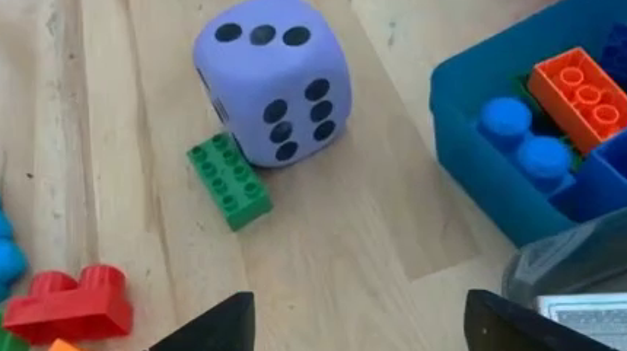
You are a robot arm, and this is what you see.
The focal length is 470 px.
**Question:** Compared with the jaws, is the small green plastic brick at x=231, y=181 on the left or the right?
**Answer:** left

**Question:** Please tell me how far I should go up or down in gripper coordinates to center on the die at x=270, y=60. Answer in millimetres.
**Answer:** up: 52

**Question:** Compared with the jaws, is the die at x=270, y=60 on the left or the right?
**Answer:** left

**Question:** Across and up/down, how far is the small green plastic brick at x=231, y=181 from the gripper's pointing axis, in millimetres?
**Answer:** left: 64, then down: 23

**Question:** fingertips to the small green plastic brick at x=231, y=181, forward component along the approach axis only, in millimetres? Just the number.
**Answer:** 200

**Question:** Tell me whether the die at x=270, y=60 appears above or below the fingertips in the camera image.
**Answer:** Above.

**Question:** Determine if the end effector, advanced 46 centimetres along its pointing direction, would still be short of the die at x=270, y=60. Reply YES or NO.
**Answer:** NO.

